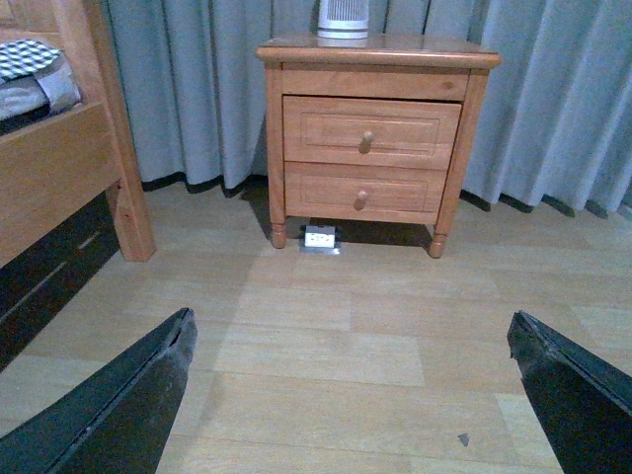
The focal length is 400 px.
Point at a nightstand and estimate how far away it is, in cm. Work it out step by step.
Location: (371, 118)
Edge pixels: (267, 136), (469, 149)
Apparent size = sqrt((469 - 267)**2 + (149 - 136)**2) = 202 px
Actual size ~ 42.9 cm
Distance from the camera = focal length * actual size / apparent size = 400 * 42.9 / 202 = 85.0 cm
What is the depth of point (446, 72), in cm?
76.0
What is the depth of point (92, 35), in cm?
68.4
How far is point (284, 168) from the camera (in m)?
0.881
